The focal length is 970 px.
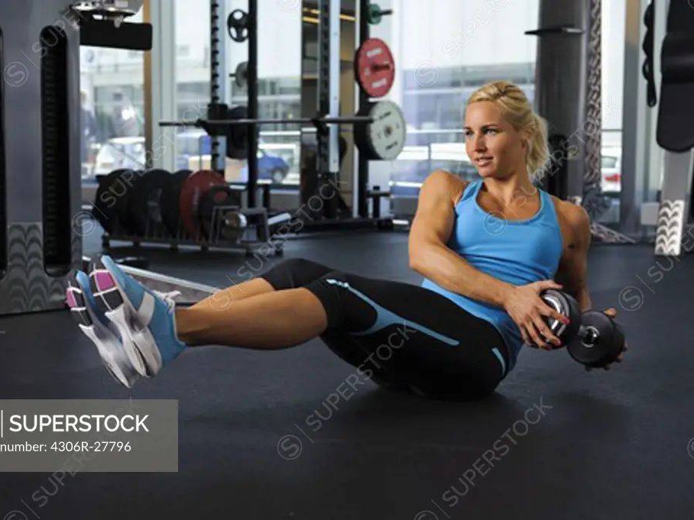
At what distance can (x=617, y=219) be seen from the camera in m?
7.28

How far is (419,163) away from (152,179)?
376 cm

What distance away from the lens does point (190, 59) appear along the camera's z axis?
962cm

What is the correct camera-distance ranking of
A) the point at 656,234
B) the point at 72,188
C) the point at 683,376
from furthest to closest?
the point at 656,234
the point at 72,188
the point at 683,376

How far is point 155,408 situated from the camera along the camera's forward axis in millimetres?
2035

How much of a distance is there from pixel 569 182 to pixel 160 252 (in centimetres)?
268

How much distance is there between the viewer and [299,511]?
4.60 feet

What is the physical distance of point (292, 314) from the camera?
1.70m

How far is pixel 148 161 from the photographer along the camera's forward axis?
8803mm

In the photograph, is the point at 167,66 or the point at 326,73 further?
the point at 167,66

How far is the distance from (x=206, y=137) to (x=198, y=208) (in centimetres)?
379

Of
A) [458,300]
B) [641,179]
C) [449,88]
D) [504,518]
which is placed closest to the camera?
[504,518]

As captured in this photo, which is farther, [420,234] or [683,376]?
[683,376]

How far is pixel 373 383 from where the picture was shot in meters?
2.31

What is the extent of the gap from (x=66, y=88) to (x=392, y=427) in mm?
2167

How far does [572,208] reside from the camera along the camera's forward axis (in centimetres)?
214

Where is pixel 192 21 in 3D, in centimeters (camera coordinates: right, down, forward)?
(-154, -238, 965)

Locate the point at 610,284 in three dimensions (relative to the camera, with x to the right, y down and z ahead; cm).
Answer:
(119, 11, 438)

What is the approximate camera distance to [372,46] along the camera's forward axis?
7.44 meters

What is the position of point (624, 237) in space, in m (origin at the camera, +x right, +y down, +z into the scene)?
(1.90, -0.15, 6.62)

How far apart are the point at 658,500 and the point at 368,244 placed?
500 centimetres

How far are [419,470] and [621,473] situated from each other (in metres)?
0.34

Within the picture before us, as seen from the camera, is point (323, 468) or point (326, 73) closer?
point (323, 468)
